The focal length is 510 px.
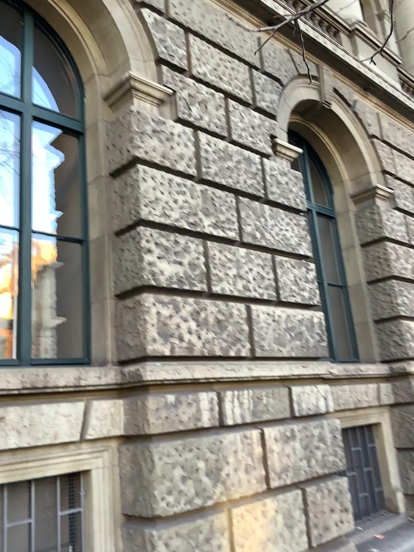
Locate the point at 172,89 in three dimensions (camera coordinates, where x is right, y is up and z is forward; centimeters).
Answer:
(-30, 162, 440)

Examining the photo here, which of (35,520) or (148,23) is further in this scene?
(148,23)

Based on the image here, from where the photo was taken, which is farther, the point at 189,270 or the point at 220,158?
the point at 220,158

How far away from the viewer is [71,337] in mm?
4720

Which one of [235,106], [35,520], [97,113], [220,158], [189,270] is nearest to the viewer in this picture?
[35,520]

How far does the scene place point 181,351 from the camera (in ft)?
12.3

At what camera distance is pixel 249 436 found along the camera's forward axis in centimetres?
402

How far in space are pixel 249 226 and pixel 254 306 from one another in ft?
2.45

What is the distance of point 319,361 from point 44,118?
3.30m

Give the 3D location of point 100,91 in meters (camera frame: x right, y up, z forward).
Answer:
(-0.91, 1.58, 4.33)

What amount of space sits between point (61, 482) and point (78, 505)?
193 mm

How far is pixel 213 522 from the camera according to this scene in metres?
3.60

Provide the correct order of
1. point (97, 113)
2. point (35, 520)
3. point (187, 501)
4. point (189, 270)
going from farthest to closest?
point (97, 113) → point (189, 270) → point (187, 501) → point (35, 520)

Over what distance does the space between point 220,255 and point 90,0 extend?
2.39 meters

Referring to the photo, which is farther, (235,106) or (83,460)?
(235,106)

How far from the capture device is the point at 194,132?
444 cm

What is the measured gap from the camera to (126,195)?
12.9 feet

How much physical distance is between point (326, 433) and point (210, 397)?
58.6 inches

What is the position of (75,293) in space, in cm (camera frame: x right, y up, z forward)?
(-120, -16, 469)

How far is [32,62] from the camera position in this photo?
4.19 m

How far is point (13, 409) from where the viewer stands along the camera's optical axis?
3133 mm

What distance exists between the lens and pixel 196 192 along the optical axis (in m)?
4.29

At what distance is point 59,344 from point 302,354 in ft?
7.40
